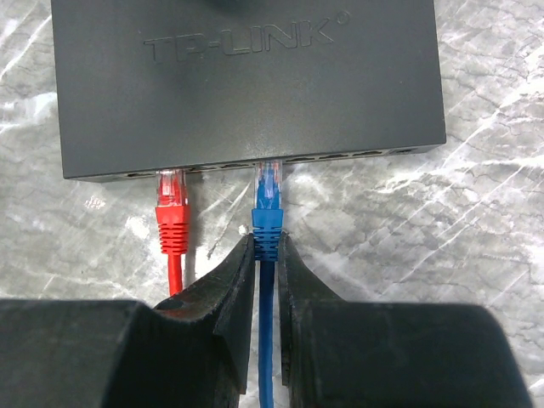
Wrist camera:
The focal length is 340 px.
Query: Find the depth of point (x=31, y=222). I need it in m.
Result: 0.169
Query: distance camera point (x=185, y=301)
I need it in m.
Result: 0.077
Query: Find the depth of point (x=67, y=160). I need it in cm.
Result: 14.2
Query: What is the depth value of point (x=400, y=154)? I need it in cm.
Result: 15.3
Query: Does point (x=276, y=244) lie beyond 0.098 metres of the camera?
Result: Yes
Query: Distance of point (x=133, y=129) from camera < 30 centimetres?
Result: Yes
